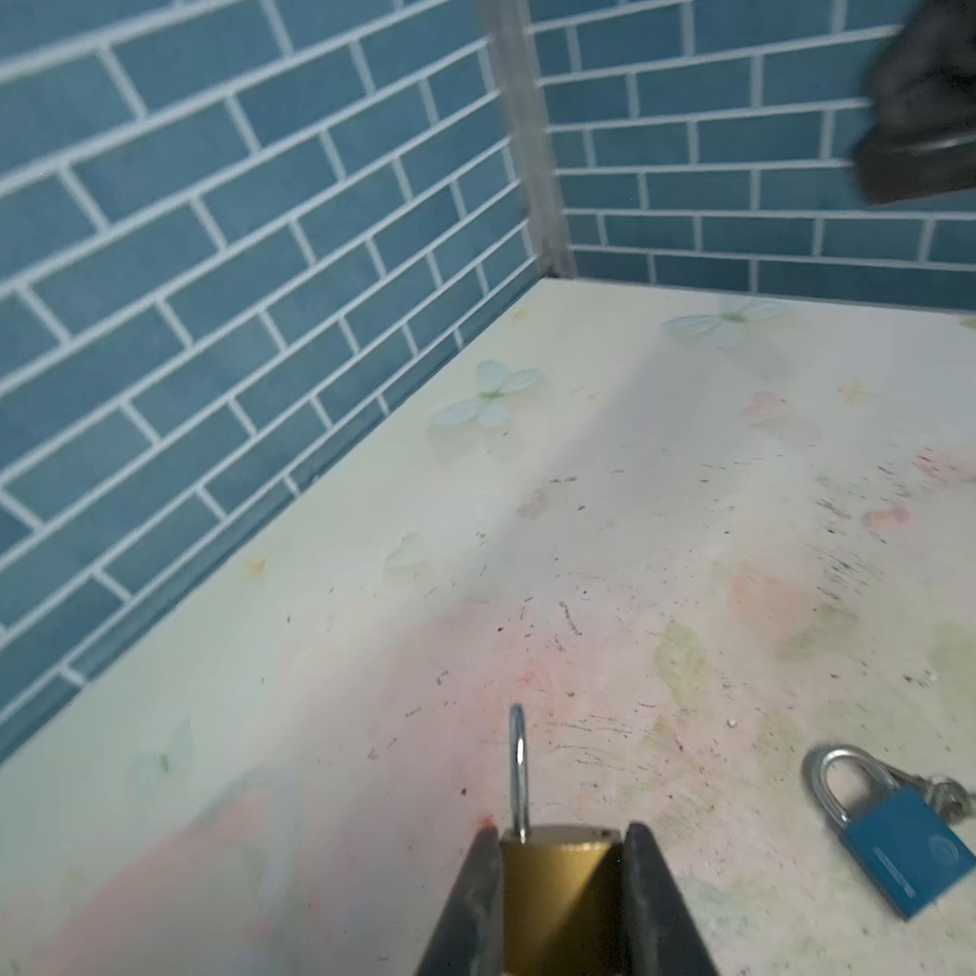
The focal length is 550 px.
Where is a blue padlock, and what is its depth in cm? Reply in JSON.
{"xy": [903, 842], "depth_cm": 22.4}
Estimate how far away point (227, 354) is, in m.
0.450
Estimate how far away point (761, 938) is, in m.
0.225
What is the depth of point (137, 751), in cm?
35.9
